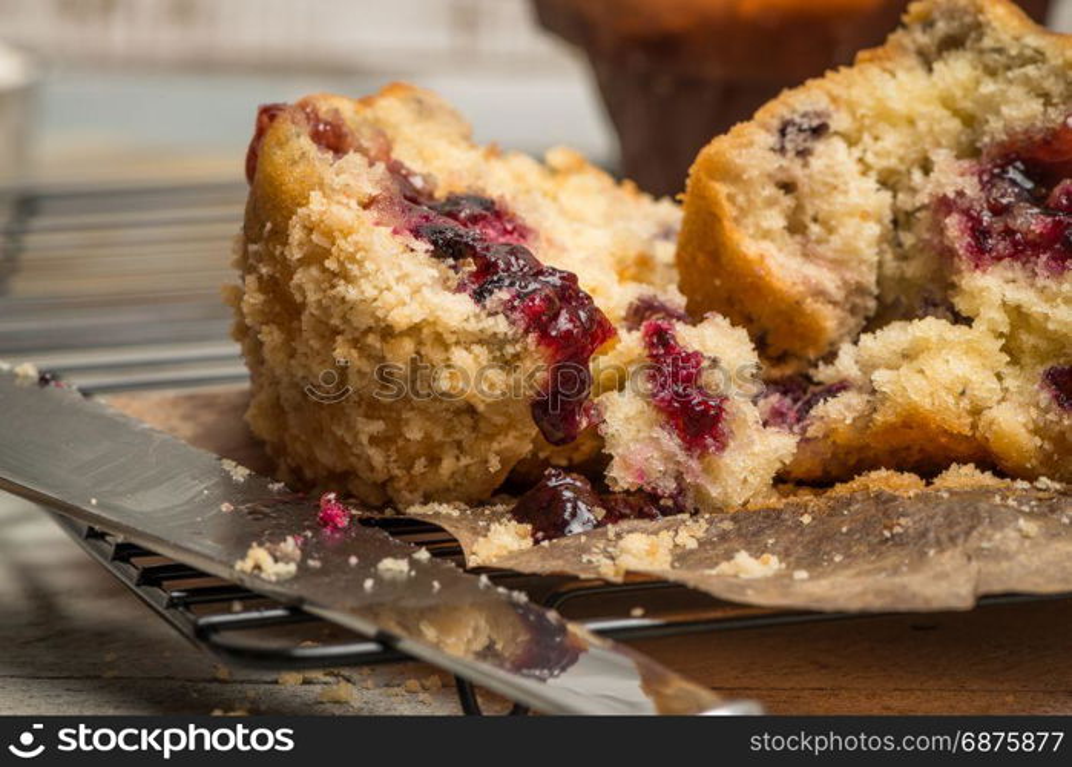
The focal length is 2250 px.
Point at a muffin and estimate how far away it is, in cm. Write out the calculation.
Location: (433, 296)
Opposite edges: (240, 260), (769, 476)
Size in pixels = sqrt((769 - 240)**2 + (476 - 260)**2) = 571 px
True size ~ 7.5 cm
Distance = focal length * true size / size in pixels = 2250 * 7.5 / 571 = 29.6 cm
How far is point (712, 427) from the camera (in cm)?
29.5
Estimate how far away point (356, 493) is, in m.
0.297
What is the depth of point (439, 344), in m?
0.287
